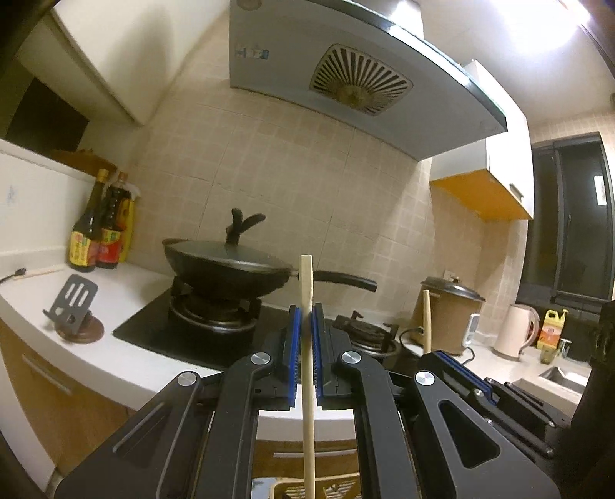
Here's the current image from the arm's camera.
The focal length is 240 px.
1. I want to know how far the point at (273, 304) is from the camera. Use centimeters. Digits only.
82.5
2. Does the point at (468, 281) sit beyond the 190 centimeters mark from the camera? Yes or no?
No.
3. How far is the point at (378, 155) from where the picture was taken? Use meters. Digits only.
0.903
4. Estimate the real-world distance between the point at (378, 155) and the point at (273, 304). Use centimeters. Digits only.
73.2
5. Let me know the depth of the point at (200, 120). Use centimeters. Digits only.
71.4
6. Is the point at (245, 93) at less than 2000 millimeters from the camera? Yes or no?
Yes.
